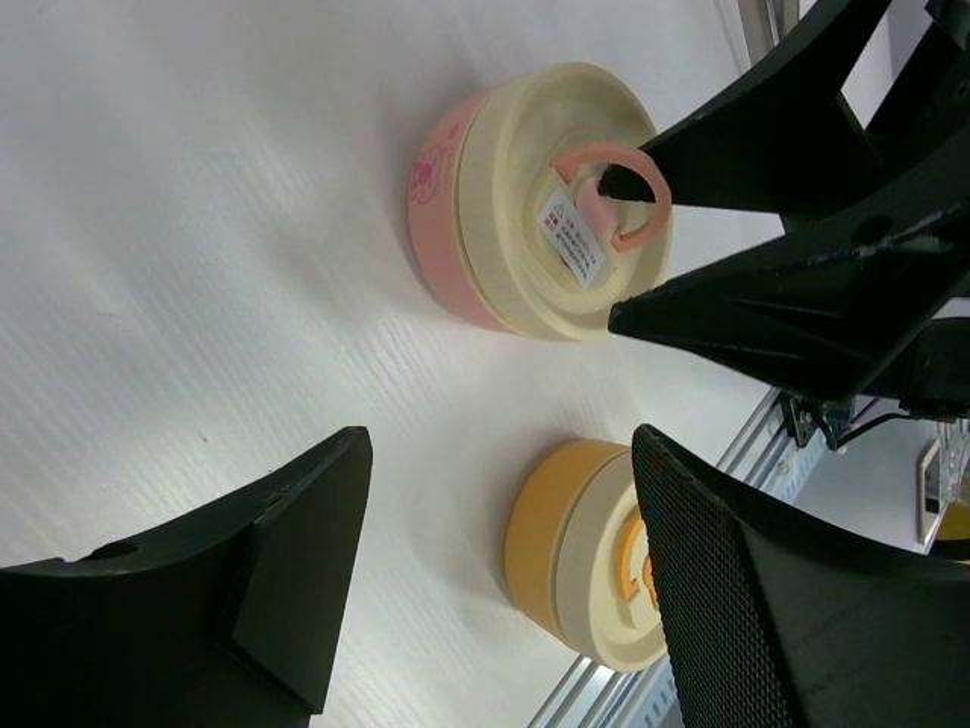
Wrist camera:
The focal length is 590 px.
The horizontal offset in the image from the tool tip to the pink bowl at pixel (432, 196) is 2.7 centimetres left.
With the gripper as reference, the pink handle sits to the right.
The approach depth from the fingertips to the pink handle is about 13.4 centimetres.
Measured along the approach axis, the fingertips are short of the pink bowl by 13.0 centimetres.
